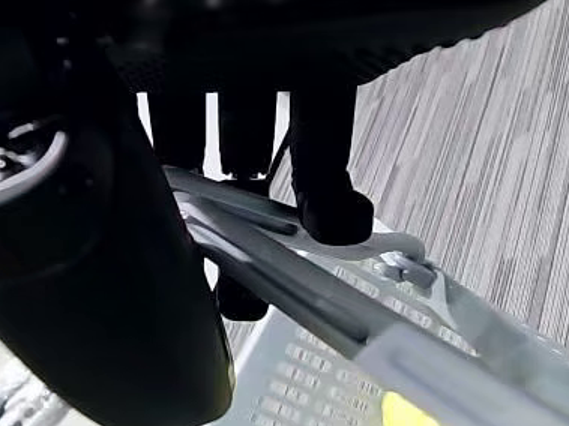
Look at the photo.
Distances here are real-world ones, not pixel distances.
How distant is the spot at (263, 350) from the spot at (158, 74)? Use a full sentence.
Between the spot at (158, 74) and the spot at (263, 350), the distance is 22.9 cm.

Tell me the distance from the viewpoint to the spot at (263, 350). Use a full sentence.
By my estimate, the spot at (263, 350) is 27.4 cm from the camera.

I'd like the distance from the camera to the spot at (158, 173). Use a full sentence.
Relative to the camera, the spot at (158, 173) sits at a depth of 6.6 cm.

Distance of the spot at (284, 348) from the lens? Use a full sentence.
The camera sees the spot at (284, 348) at a depth of 30.2 cm.

